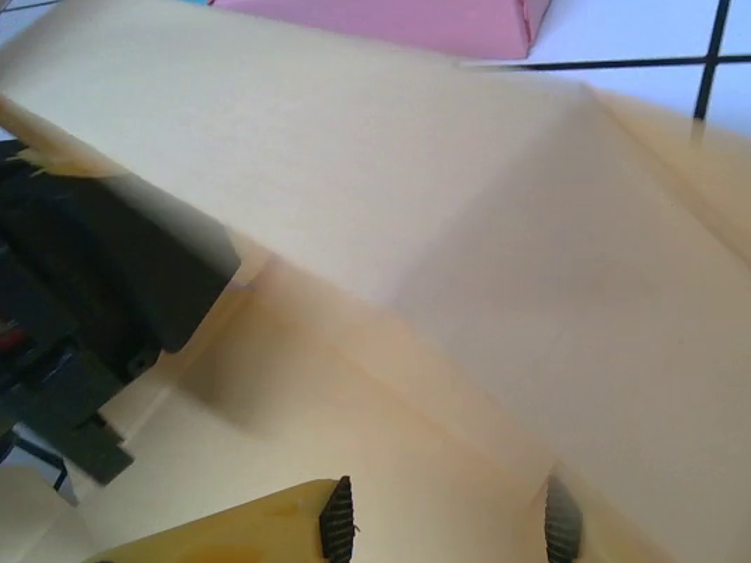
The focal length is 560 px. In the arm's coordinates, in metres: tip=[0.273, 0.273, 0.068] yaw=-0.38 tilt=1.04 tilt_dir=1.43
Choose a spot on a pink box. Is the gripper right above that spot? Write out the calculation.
Pink box: at (470, 9)
Spot straight below the gripper: (536, 545)
Gap right in the picture ≈ 0.002 m
Gap up in the picture ≈ 0.184 m
Picture right, in the arm's axes = (cos(yaw), sin(yaw)) = (cos(-0.38), sin(-0.38)) = (0.929, -0.371)
Picture up, in the arm's axes = (-sin(yaw), cos(yaw)) = (0.371, 0.929)
Move = gap right × picture right + gap up × picture up = 0.002 × (0.929, -0.371) + 0.184 × (0.371, 0.929) = (0.070, 0.170) m
Target = tip + move = (0.273, 0.273) + (0.070, 0.170) = (0.343, 0.443) m
Distance to move = √(0.070² + 0.170²) = 0.184 m
Lined up (within 0.02 m)? 0.184 ≥ 0.02, so no
